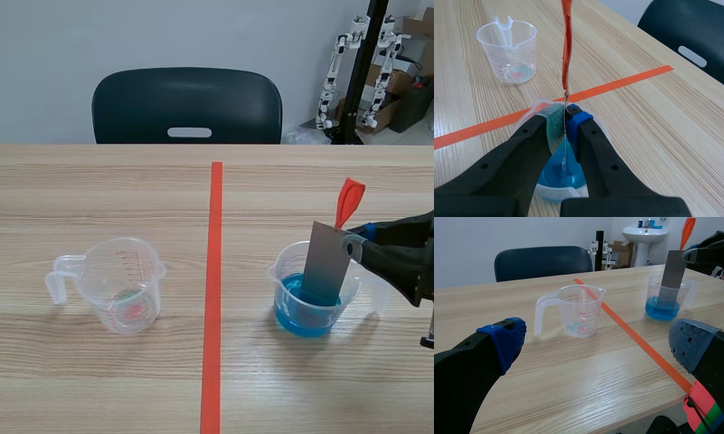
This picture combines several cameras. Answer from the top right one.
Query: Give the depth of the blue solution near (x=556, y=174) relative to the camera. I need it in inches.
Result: 8.7
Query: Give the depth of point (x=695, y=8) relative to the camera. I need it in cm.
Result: 54.0
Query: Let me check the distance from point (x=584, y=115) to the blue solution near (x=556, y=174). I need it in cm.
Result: 14.5
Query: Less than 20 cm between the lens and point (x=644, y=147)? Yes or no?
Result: No
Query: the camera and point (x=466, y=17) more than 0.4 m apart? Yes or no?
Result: Yes
